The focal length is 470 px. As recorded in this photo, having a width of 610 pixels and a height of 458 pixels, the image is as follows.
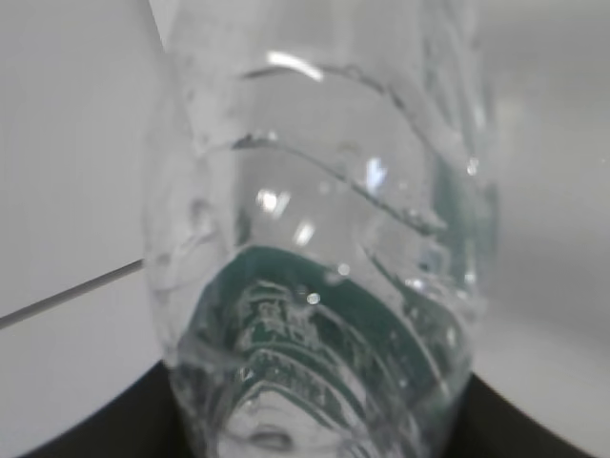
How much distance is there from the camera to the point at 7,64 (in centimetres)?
31.3

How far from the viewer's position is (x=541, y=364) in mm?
230

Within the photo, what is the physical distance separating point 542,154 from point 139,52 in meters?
0.30

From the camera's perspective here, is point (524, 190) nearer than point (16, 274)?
Yes

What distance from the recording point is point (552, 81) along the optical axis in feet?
0.59

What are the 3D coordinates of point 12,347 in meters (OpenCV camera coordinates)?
(-0.199, 0.092, 0.323)

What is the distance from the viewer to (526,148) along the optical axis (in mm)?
198

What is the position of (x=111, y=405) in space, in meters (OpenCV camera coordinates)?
(-0.032, 0.032, 0.078)

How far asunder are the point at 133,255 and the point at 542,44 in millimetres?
307

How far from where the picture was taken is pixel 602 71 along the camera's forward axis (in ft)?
0.55

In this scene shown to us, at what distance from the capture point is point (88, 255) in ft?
1.15

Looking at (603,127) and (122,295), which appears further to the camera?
(122,295)

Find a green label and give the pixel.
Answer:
(315, 316)

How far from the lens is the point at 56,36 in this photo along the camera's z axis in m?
0.33

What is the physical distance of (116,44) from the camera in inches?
14.00

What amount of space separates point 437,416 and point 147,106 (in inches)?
13.50

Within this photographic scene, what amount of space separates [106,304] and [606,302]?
0.32 metres

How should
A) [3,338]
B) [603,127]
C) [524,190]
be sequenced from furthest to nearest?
1. [3,338]
2. [524,190]
3. [603,127]
